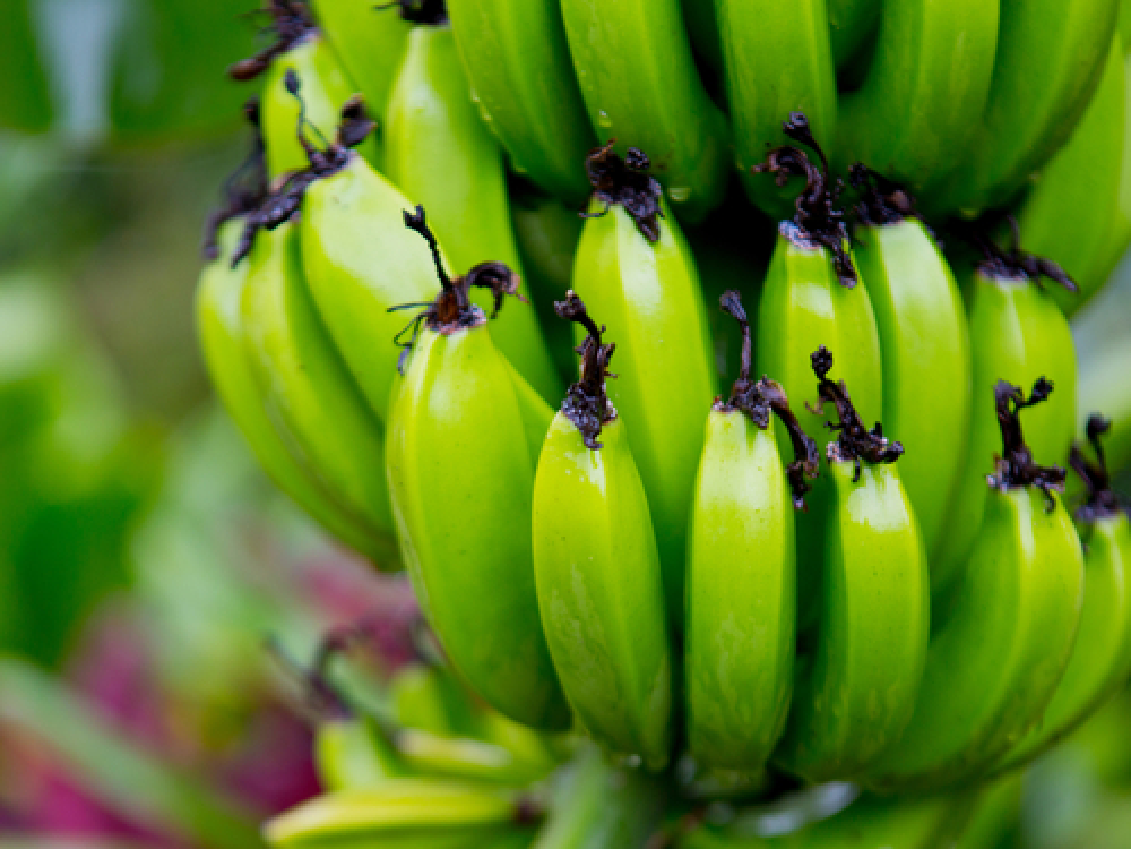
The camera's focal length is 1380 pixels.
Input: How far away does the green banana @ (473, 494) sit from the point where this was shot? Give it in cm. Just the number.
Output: 35.9
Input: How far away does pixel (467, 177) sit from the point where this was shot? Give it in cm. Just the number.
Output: 39.2
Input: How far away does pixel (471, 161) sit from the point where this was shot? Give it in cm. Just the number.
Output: 39.4
